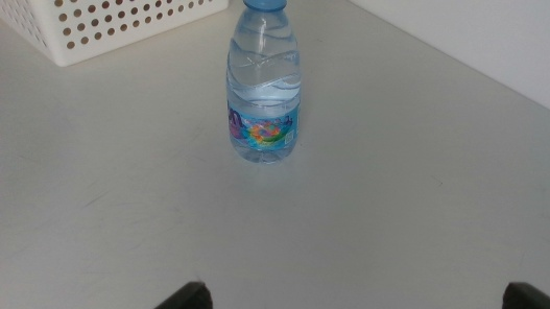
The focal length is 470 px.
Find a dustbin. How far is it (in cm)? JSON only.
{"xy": [105, 22], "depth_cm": 52.7}
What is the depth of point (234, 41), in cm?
38.6
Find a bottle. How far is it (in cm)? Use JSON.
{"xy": [263, 95], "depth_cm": 39.8}
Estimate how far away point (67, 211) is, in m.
0.393
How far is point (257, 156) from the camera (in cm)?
44.8
